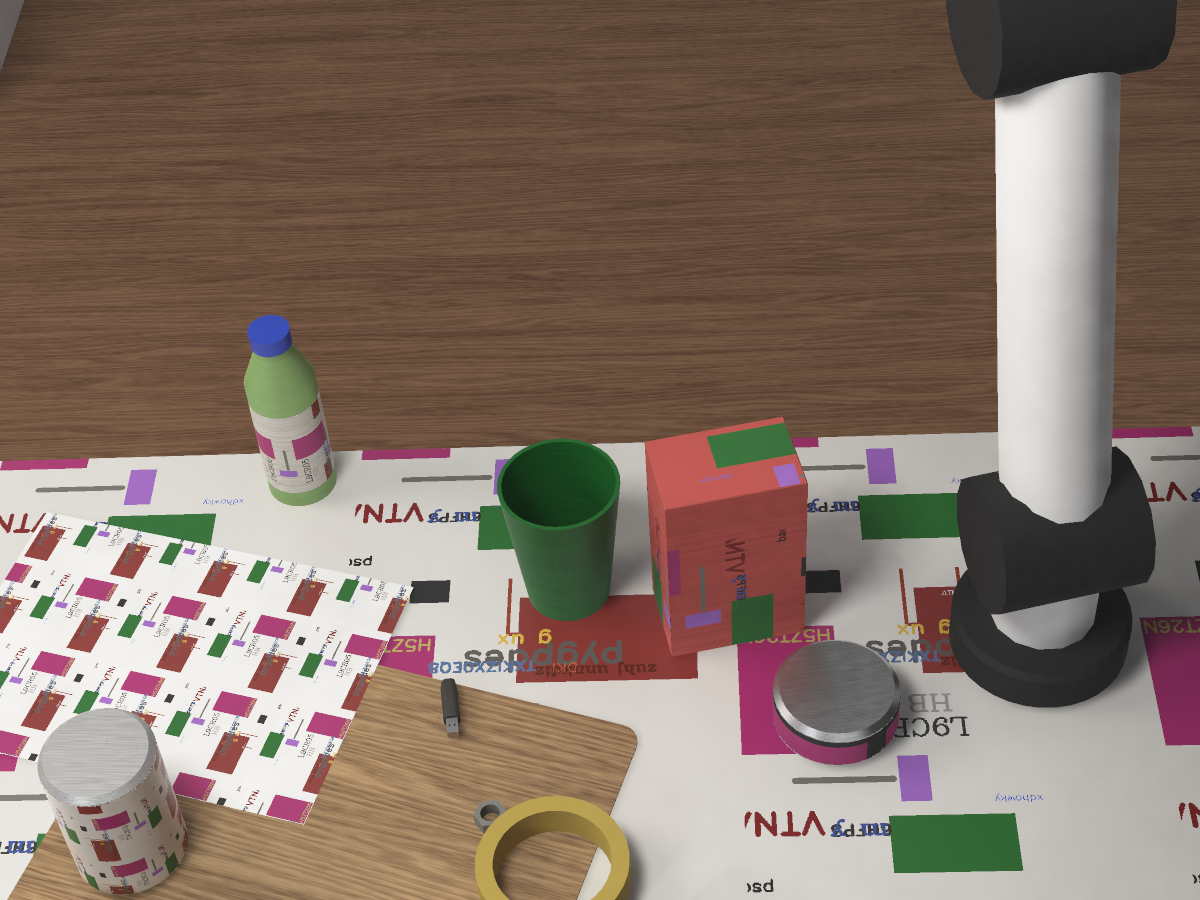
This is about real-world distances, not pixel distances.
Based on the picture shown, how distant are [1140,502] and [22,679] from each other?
77.8cm

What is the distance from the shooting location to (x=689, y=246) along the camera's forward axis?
2.742 metres

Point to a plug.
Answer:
[450,707]

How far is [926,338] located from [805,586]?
1.180 metres

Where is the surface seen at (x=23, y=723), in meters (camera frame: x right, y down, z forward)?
(-0.400, 0.190, 1.490)

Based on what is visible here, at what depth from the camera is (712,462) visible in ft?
4.640

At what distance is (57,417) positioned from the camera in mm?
2590

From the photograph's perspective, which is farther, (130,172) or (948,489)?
(130,172)

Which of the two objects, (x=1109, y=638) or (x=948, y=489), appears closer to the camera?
(x=1109, y=638)

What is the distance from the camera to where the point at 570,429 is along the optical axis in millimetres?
2530

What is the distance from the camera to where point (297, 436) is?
5.137ft

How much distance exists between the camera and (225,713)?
1.486 m

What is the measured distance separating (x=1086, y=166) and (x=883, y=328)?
1.389 meters

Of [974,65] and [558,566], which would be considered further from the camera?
[558,566]

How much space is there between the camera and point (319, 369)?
8.605 feet

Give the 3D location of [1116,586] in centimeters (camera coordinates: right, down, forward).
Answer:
(33.6, 8.9, 139.6)

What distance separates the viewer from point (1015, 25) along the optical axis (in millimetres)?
1166

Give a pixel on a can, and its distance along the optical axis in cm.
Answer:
(113,800), 131.3 cm

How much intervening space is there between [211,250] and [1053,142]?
1.741m
